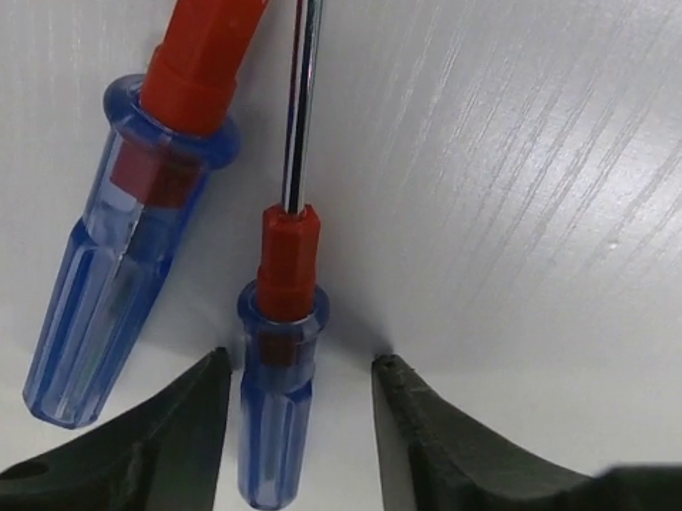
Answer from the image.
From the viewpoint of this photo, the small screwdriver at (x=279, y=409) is 134 millimetres away.
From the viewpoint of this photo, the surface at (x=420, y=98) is 109 millimetres away.
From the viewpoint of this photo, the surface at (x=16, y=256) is 134 millimetres away.
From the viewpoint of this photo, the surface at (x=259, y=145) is 115 millimetres away.
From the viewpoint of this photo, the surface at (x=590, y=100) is 108 millimetres away.
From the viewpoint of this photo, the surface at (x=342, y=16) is 102 millimetres away.
